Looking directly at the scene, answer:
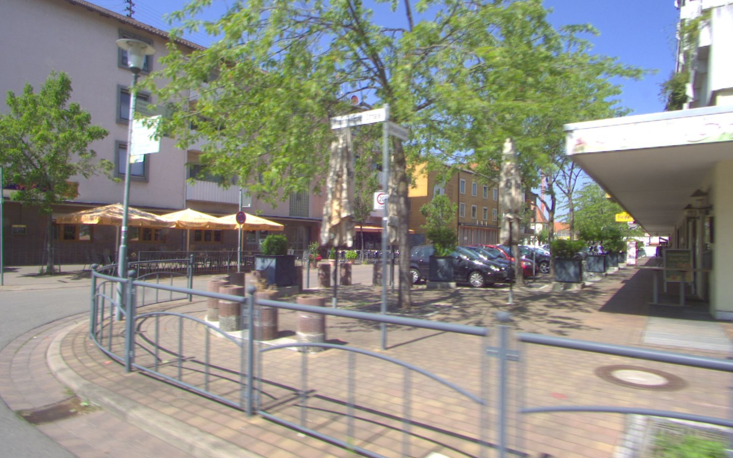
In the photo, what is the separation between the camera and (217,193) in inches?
1056

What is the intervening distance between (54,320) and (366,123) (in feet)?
21.3

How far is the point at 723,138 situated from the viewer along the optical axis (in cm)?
598

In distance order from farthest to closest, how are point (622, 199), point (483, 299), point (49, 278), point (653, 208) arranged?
1. point (653, 208)
2. point (49, 278)
3. point (622, 199)
4. point (483, 299)

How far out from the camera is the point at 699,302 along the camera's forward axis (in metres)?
10.3

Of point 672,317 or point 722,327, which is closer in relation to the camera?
point 722,327

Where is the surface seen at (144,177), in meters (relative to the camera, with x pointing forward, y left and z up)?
(24.07, 12.14, 2.72)

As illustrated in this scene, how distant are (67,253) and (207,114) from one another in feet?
64.7

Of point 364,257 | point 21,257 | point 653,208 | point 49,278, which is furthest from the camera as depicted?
point 364,257

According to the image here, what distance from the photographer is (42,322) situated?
7.42m

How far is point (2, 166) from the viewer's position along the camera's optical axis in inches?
651

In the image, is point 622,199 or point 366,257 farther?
point 366,257

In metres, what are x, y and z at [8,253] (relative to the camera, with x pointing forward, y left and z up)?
(19.48, 15.80, -1.06)

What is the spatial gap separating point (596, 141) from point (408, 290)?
4.17 meters

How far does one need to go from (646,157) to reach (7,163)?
2028 centimetres

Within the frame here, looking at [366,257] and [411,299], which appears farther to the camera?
[366,257]

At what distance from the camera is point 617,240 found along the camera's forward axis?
77.4ft

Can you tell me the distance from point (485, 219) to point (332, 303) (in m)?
52.2

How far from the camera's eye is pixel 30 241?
20123 mm

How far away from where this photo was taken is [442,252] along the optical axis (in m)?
12.5

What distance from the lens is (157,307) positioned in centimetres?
910

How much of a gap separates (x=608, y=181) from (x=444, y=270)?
4.54 m

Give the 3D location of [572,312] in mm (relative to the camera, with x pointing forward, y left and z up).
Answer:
(8395, -3904, -1523)
